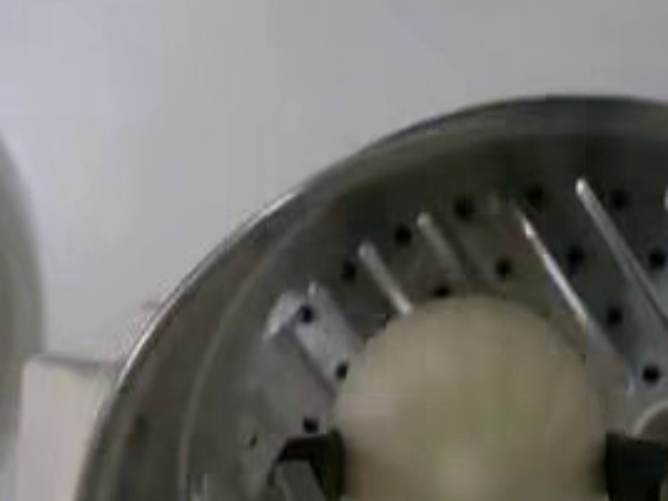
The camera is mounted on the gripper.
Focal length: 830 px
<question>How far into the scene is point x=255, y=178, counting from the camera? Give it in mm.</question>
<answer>445 millimeters</answer>
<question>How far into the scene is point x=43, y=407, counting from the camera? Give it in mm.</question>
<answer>272 millimeters</answer>
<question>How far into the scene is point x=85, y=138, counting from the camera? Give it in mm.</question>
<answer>458 millimeters</answer>
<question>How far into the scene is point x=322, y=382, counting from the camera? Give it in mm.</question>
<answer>299 millimeters</answer>
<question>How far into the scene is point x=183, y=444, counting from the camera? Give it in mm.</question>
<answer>297 millimeters</answer>
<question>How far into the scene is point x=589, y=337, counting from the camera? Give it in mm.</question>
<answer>275 millimeters</answer>
